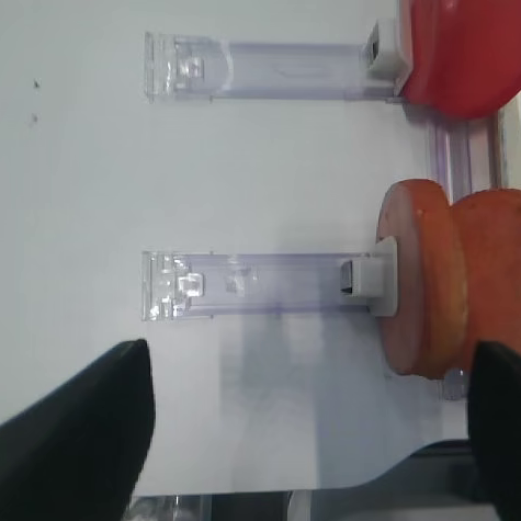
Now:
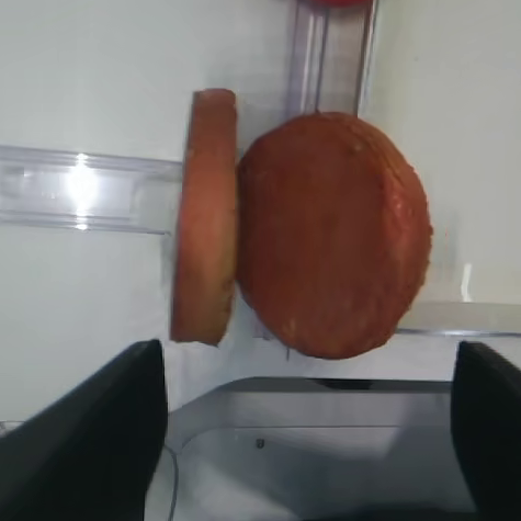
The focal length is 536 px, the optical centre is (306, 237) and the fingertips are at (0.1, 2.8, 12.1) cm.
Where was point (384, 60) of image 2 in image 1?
[513, 157]
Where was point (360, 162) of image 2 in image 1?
out of view
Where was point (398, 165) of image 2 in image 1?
out of view
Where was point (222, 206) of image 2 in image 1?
[452, 244]
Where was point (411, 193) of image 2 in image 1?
out of view
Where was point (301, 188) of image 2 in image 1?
[480, 247]
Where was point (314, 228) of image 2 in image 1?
[499, 276]
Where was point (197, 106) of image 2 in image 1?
[409, 186]
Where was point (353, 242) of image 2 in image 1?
out of view
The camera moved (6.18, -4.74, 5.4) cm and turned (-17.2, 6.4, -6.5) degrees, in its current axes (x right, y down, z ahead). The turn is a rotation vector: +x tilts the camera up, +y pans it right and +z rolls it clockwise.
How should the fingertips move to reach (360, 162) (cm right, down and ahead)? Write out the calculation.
Same point in image 1: out of view, so can't triangulate
Depth by eye ≈ 19.2 cm
Right of the camera = (x − centre x) × depth ÷ focal length = (360 − 306) × 19.2 ÷ 536 = 1.9 cm
Down from the camera = (y − centre y) × depth ÷ focal length = (162 − 237) × 19.2 ÷ 536 = -2.7 cm
From the fingertips = (right, down, depth) − fingertips = (1.9, -2.7, 19.2) − (0.1, 2.8, 12.1) = (1.8, -5.5, 7.1) cm
Between the fingers? no
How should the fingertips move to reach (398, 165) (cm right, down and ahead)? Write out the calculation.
Same point in image 1: out of view, so can't triangulate
Depth by eye ≈ 19.1 cm
Right of the camera = (x − centre x) × depth ÷ focal length = (398 − 306) × 19.1 ÷ 536 = 3.3 cm
Down from the camera = (y − centre y) × depth ÷ focal length = (165 − 237) × 19.1 ÷ 536 = -2.6 cm
From the fingertips = (right, down, depth) − fingertips = (3.3, -2.6, 19.1) − (0.1, 2.8, 12.1) = (3.2, -5.4, 7.0) cm
Between the fingers? no
